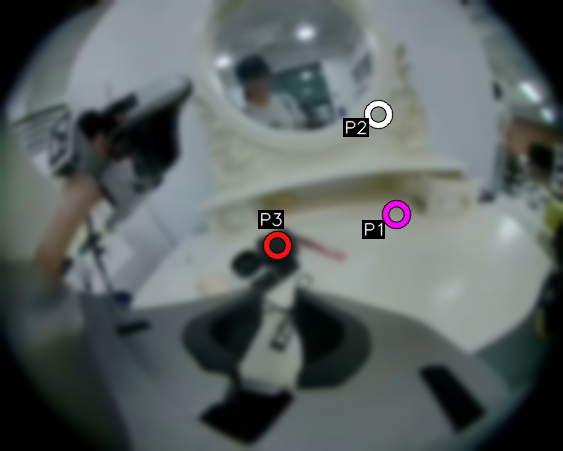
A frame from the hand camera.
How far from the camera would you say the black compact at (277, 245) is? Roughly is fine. 0.23 m
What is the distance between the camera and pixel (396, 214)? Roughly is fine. 0.23 m
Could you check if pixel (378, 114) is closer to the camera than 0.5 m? Yes
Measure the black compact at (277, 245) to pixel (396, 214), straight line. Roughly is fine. 0.25 m
